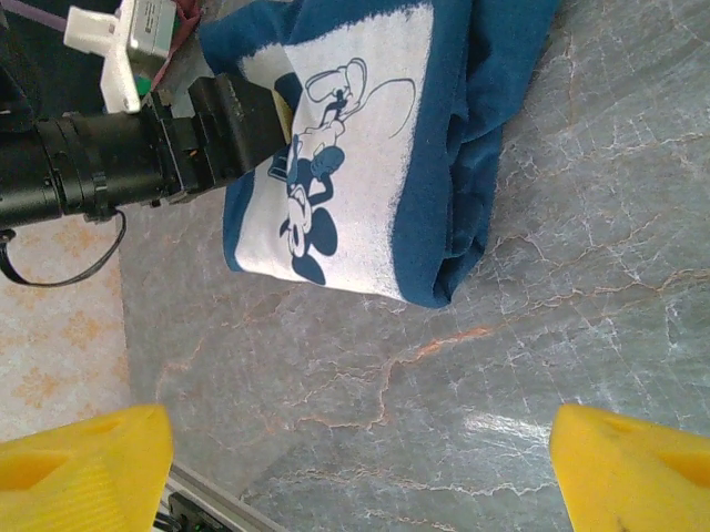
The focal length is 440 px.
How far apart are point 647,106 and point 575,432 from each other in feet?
0.507

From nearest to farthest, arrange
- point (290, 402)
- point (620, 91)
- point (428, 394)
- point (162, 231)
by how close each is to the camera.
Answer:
point (620, 91)
point (428, 394)
point (290, 402)
point (162, 231)

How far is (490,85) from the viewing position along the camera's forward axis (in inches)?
7.99

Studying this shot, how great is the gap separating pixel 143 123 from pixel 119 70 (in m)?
0.040

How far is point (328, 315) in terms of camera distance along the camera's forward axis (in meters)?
0.319

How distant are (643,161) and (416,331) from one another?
147 mm

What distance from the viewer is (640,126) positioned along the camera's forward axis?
0.179 m

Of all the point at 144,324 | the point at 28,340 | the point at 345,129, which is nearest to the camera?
the point at 345,129

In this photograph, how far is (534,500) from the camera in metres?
0.221

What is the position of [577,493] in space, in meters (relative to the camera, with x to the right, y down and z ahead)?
(0.043, 0.045, 0.084)

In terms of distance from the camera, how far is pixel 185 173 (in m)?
0.251

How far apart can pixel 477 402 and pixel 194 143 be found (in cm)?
22.0

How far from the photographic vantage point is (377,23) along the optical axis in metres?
0.222

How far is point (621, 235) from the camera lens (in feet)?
0.610

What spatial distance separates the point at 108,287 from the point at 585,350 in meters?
0.700

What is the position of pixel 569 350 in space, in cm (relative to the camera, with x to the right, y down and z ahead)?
(9.9, 4.2, 20.4)

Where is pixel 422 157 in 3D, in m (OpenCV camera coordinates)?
(0.027, -0.046, 0.190)

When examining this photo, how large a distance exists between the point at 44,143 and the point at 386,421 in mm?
256

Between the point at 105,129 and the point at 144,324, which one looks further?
the point at 144,324

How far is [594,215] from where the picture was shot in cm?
19.3

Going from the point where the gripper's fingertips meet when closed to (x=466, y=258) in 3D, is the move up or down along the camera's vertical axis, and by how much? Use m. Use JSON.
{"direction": "up", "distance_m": 0.037}

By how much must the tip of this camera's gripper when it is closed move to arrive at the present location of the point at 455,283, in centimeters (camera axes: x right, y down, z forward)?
(4.3, -2.6, 10.5)

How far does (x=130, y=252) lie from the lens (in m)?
0.588

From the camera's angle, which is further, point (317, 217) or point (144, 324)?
point (144, 324)

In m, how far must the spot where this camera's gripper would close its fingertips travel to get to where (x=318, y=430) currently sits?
0.263

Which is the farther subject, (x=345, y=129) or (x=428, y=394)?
(x=428, y=394)

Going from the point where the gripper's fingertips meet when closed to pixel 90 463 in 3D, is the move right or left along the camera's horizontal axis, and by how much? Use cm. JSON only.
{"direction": "left", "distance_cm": 4.3}
